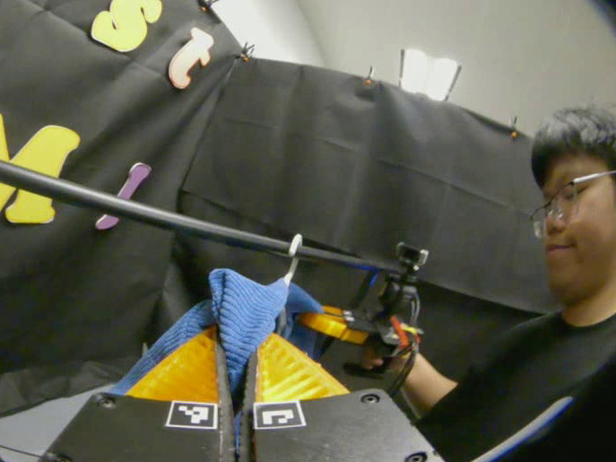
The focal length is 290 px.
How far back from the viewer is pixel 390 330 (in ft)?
1.566

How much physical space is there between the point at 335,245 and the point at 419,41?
2249 millimetres

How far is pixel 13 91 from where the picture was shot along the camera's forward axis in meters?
0.258

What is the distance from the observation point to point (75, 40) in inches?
12.73

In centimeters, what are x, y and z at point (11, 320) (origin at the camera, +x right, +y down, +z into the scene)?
(-77.8, 33.7, 43.3)

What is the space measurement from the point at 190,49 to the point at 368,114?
65.2cm

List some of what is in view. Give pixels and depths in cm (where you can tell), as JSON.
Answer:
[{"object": "rail", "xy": [61, 190], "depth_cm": 13.8}, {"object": "garment", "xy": [240, 302]}, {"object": "person", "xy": [572, 248]}]

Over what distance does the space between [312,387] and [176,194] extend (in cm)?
103.0

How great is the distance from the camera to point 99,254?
28.53 inches

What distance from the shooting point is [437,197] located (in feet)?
2.910

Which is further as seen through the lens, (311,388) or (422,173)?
(422,173)

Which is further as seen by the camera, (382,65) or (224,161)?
(382,65)

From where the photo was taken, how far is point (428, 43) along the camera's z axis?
1.808 metres

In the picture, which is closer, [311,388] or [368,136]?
[311,388]

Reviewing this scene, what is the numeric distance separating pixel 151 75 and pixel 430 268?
108.8 cm

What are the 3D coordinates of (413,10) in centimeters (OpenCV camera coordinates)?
(99.1, -182.1, 147.6)

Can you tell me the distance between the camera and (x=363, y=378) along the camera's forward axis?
514mm

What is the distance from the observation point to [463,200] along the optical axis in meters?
0.873
